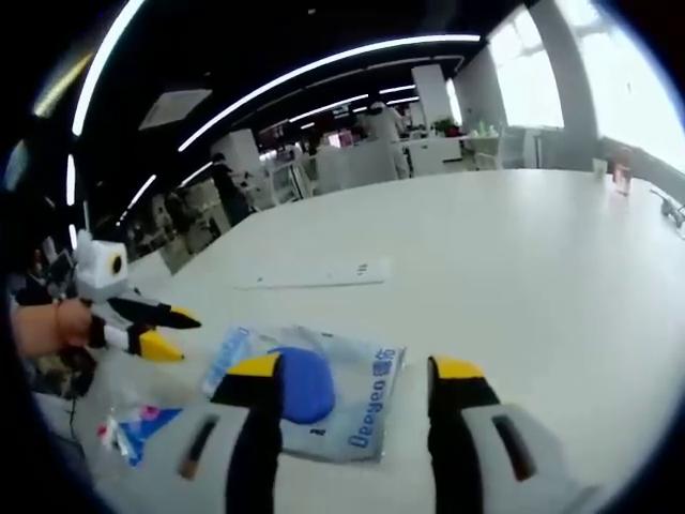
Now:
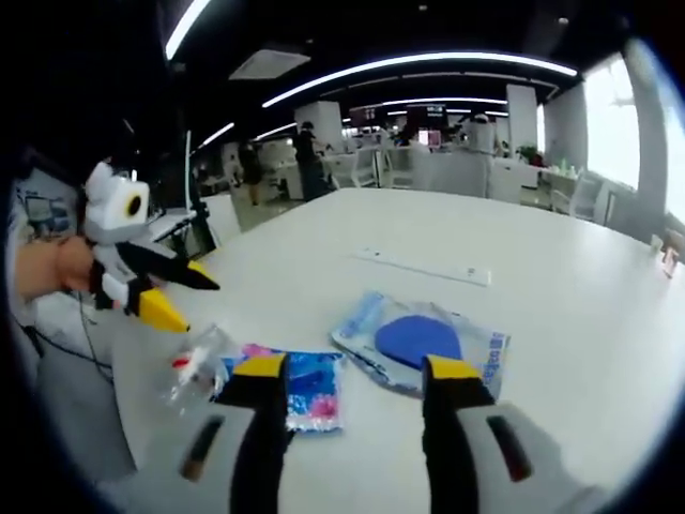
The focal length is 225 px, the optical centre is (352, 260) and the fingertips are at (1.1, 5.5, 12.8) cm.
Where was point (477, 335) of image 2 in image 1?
[357, 360]
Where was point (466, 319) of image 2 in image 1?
[341, 340]
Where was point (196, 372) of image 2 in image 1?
[113, 437]
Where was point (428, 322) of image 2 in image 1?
[295, 355]
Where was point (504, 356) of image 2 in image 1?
[393, 385]
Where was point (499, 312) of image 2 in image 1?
[395, 312]
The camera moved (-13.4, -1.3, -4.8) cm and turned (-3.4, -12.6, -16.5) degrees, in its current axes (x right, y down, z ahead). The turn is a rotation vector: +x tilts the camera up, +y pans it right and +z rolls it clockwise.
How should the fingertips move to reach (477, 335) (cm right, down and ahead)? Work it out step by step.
Match in image 1: (357, 360)
Lens distortion: too large to triangulate
Depth ≈ 23.3 cm
Right of the camera ≈ 15.4 cm
Down from the camera ≈ 9.2 cm
Offset = (right, down, depth) - fingertips = (15.4, 9.2, 23.3) - (1.1, 5.5, 12.8) = (14.3, 3.7, 10.5) cm
If I closed now, would that point be between the fingertips? no
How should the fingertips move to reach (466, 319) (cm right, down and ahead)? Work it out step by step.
Match in image 1: (341, 340)
Lens distortion: too large to triangulate
Depth ≈ 26.1 cm
Right of the camera ≈ 14.9 cm
Down from the camera ≈ 7.8 cm
Offset = (right, down, depth) - fingertips = (14.9, 7.8, 26.1) - (1.1, 5.5, 12.8) = (13.8, 2.3, 13.3) cm
If I closed now, would that point be between the fingertips? no
